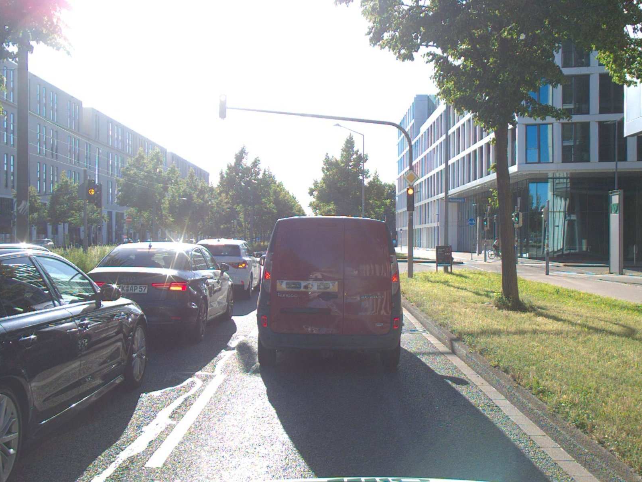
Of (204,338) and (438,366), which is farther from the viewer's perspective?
(204,338)

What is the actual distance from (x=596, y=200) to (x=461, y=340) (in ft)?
157

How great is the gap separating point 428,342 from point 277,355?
118 inches

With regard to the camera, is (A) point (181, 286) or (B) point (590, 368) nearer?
(B) point (590, 368)

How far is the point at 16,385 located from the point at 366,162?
64402 millimetres

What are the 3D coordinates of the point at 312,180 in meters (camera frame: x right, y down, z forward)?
(-0.92, -6.17, 69.97)

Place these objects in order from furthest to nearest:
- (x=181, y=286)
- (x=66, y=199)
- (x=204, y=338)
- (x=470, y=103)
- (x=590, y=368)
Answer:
(x=66, y=199)
(x=470, y=103)
(x=204, y=338)
(x=181, y=286)
(x=590, y=368)

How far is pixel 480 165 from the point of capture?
62.1m

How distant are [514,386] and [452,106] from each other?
8.74 m

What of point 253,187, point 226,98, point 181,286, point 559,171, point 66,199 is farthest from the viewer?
point 66,199

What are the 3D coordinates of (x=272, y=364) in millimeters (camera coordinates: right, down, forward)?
(-567, 1384, 7636)

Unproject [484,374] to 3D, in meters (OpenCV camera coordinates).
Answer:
(1.92, 1.50, 7.56)

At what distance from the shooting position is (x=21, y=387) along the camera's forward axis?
4.14 m

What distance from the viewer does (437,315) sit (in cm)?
1198

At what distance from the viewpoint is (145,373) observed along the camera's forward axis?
22.4 ft

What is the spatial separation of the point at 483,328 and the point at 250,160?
197ft

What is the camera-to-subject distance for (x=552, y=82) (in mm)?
13291

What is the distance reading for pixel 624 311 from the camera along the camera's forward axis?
1403 centimetres

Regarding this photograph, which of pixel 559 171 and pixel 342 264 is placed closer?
pixel 342 264

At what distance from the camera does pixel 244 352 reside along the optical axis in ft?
28.8

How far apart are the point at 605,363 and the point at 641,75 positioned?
7.00 metres

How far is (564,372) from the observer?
6807 millimetres

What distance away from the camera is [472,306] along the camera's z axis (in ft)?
43.8
